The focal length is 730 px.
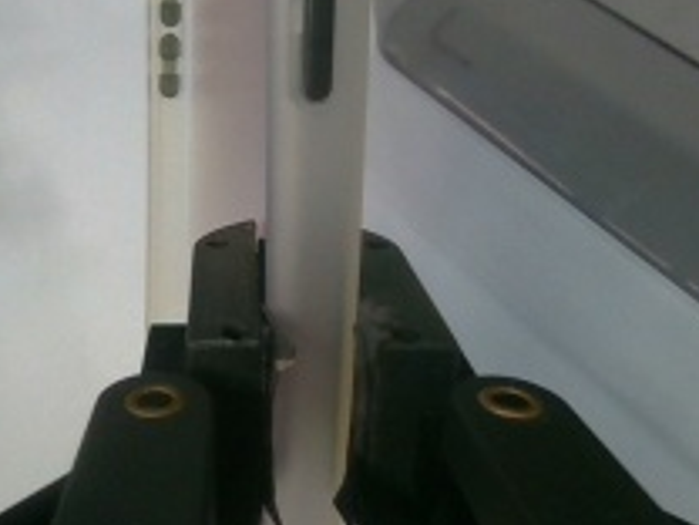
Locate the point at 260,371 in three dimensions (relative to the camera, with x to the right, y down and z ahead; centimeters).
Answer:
(-1.0, 1.2, 7.7)

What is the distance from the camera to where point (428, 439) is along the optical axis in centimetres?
8.0

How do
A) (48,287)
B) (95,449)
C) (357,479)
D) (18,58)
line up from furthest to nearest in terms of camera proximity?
(18,58) → (48,287) → (357,479) → (95,449)

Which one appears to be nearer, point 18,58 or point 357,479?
point 357,479

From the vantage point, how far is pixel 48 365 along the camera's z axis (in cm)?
26.7

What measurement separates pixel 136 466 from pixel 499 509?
1.20 inches

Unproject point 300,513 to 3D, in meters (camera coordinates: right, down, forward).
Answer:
(-0.006, 0.029, 0.085)

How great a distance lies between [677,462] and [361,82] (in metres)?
0.208

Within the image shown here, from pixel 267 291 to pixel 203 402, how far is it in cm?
1.6

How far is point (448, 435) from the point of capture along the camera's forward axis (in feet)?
0.246

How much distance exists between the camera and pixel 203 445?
2.54 inches

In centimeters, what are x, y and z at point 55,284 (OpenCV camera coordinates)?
(-11.8, 0.9, 27.8)

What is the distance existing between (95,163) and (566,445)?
265mm

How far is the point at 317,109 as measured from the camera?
7.2 centimetres

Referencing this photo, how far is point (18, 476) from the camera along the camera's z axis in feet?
0.833

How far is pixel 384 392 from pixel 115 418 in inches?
1.11

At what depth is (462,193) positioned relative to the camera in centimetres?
27.7

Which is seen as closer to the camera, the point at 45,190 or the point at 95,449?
the point at 95,449

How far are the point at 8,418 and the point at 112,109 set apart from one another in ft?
0.446

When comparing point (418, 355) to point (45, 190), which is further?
point (45, 190)

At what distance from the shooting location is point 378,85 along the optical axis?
296 mm

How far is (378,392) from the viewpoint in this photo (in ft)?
0.259

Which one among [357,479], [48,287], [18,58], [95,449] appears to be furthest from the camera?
[18,58]
